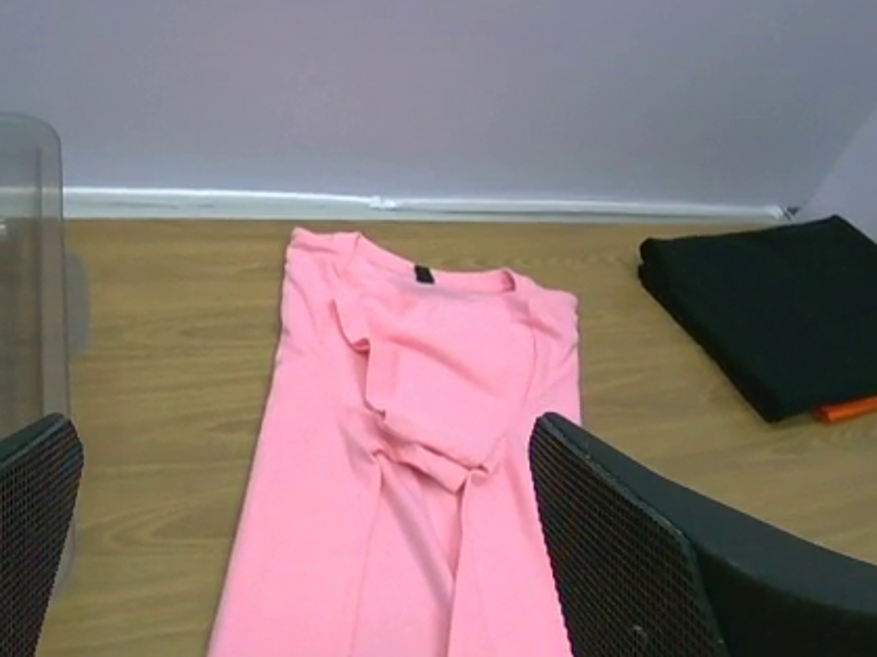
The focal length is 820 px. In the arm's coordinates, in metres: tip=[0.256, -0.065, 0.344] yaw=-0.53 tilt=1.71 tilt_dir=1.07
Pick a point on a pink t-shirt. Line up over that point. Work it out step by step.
Pink t-shirt: at (392, 595)
Spot straight below the gripper: below the picture
Error right in the picture ≈ 0.113 m
Error up in the picture ≈ 0.160 m
Picture right, in the arm's axes = (cos(yaw), sin(yaw)) = (cos(-0.53), sin(-0.53)) = (0.863, -0.506)
Picture up, in the arm's axes = (-sin(yaw), cos(yaw)) = (0.506, 0.863)
Move = error right × picture right + error up × picture up = 0.113 × (0.863, -0.506) + 0.160 × (0.506, 0.863) = (0.178, 0.081) m
Goal = tip + move = (0.256, -0.065) + (0.178, 0.081) = (0.434, 0.016) m
Distance to move = √(0.178² + 0.081²) = 0.196 m
Lined up before the move (within 0.02 m)? 0.196 ≥ 0.02, so no
